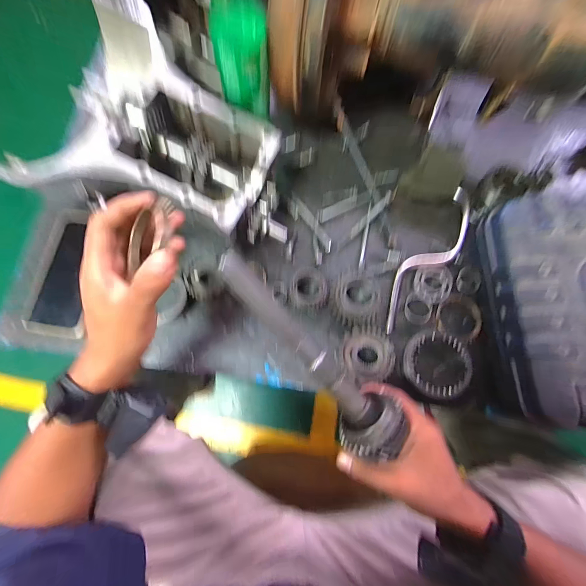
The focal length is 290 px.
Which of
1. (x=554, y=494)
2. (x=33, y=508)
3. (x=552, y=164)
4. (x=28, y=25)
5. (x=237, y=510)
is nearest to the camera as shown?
(x=33, y=508)

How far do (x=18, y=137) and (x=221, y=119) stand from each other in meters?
2.067

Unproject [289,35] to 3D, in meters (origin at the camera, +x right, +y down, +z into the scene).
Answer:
(-0.005, -0.273, 0.320)

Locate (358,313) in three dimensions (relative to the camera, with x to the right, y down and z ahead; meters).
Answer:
(0.085, 0.029, 0.381)

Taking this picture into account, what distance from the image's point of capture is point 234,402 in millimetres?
1035

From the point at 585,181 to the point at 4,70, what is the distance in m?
2.438

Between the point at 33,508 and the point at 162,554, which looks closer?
the point at 33,508

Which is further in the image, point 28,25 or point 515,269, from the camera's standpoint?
point 28,25

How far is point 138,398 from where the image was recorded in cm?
24.5

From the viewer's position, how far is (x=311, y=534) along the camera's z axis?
0.446m

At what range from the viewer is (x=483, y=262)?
0.386 meters

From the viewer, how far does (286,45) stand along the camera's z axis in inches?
12.98

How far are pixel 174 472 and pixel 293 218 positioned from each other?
385 mm

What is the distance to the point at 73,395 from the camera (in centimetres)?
22.9

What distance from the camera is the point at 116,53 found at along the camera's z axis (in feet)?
1.374

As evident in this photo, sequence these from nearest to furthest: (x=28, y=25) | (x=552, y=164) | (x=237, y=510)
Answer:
(x=237, y=510)
(x=552, y=164)
(x=28, y=25)

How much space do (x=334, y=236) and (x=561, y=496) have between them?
404 millimetres

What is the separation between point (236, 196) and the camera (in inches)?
13.07

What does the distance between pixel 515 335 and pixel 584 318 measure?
0.073 m

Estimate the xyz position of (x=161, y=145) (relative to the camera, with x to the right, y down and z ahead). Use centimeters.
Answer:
(-16.9, -18.7, 37.8)

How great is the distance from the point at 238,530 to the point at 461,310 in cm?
44.2

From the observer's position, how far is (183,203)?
13.03 inches

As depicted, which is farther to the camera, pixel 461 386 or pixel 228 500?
pixel 228 500
